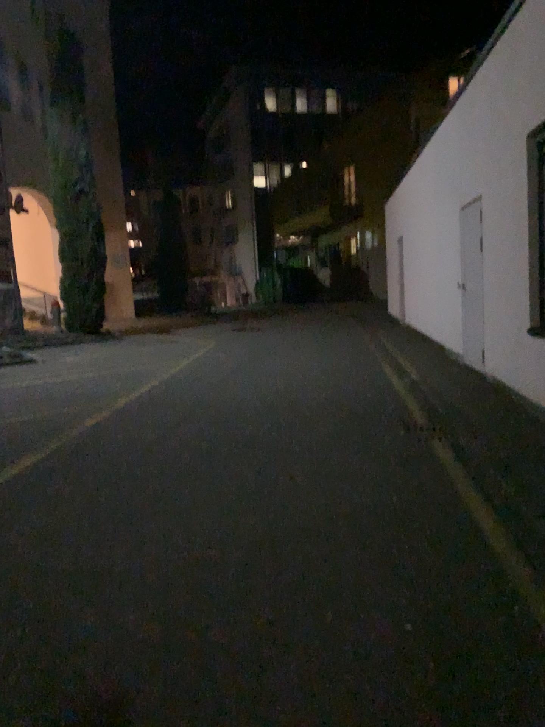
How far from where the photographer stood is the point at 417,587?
106 inches

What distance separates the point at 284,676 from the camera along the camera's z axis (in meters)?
2.14

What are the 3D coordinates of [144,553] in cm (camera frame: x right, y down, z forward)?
(-65, 102, 309)

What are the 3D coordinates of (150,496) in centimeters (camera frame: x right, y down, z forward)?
(-78, 92, 388)

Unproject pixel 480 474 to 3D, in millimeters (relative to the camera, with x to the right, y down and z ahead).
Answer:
(1428, 813, 4098)

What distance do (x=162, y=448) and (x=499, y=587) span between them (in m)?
3.03

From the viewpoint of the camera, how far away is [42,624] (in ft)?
8.22

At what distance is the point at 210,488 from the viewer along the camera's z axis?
4.00 metres

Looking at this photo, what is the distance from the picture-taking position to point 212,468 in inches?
174

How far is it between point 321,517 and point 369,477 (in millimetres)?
760

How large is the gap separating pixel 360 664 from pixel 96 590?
1.26 meters

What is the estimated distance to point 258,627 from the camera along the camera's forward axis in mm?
2424

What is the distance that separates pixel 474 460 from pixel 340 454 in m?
0.98

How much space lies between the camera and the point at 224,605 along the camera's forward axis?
260cm

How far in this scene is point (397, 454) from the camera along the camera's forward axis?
4.59 metres

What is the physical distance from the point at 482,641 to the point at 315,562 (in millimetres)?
886

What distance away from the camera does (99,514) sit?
11.9 ft
